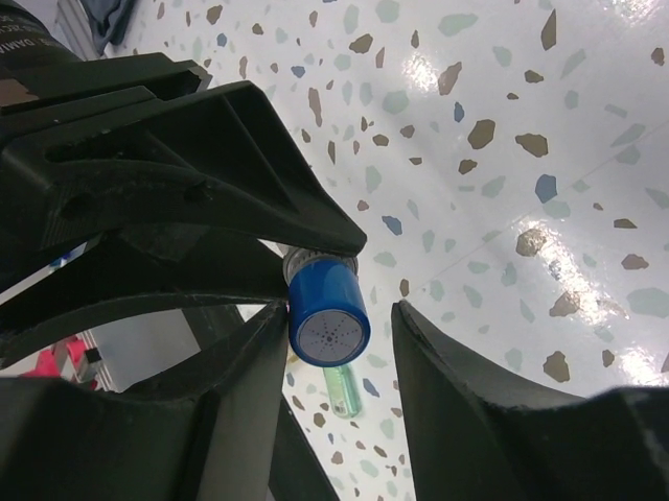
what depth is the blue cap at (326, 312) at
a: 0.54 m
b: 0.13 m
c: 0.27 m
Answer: b
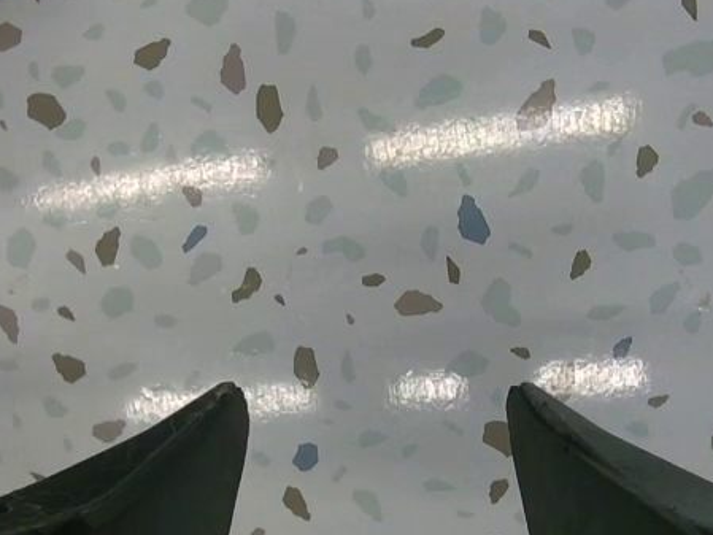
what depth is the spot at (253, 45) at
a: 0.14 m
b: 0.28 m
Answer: b
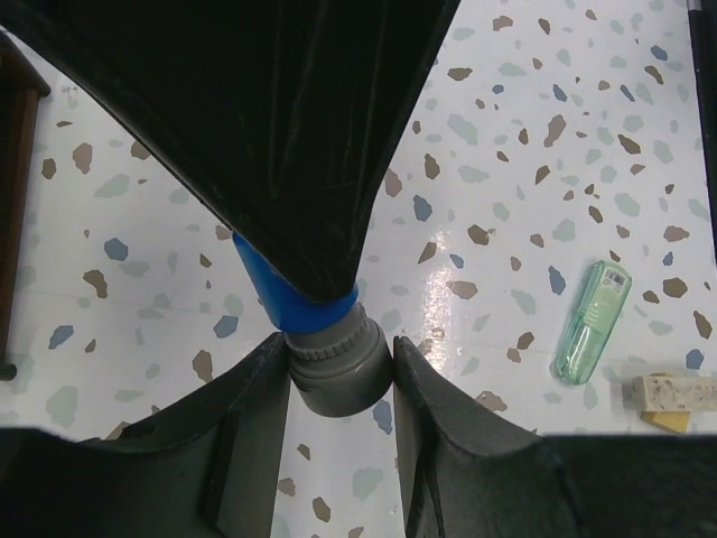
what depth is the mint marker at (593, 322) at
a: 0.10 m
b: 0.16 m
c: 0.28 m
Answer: c
